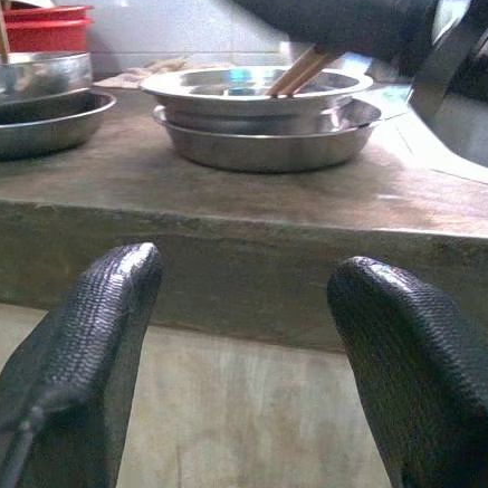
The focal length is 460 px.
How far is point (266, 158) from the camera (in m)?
0.289
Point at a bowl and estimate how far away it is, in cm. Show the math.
Pixel: (50, 124)
Edges: (8, 105), (16, 157)
Apparent size = sqrt((16 - 8)^2 + (157 - 105)^2) = 53 px
Real size ≈ 3.8 cm
Distance = focal length * real size / apparent size = 460 * 3.8 / 53 = 33.0 cm
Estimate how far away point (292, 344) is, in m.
0.262
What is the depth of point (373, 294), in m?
0.085
